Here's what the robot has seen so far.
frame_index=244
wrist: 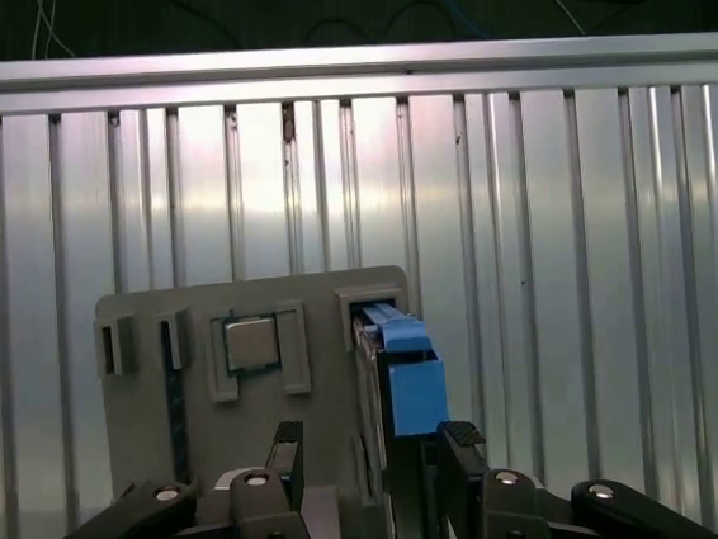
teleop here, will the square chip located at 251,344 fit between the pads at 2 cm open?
no
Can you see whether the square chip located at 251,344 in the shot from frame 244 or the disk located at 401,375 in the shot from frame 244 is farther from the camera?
The square chip, I'd say.
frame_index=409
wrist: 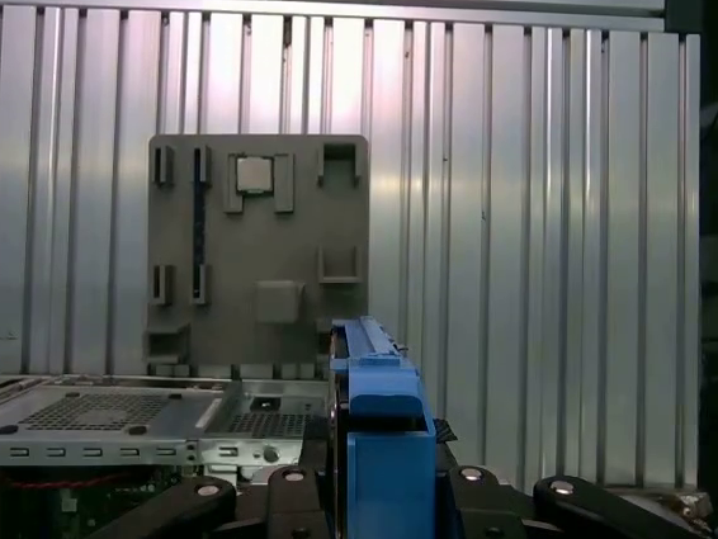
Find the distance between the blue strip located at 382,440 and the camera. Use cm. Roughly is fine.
I'd estimate 12 cm.
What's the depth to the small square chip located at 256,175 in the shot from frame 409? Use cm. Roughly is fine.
About 47 cm.
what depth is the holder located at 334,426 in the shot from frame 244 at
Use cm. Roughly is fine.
About 33 cm from the camera.
